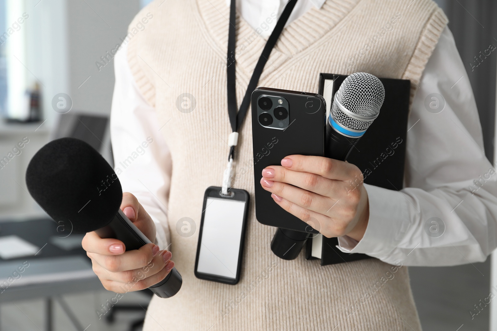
Quick check: the blank white id badge @ column 221, row 235 wider than 8 centimeters? Return a boolean.
Answer:
False
Estimate how far the black foam windscreen @ column 74, row 184 lies from the black smartphone @ column 282, row 141 in the physical scene. In cm, please.
Answer:
About 21.6 centimeters.
Let me know whether the black foam windscreen @ column 74, row 184 exceeds 20 centimeters in width. Return a boolean.
Answer:
False
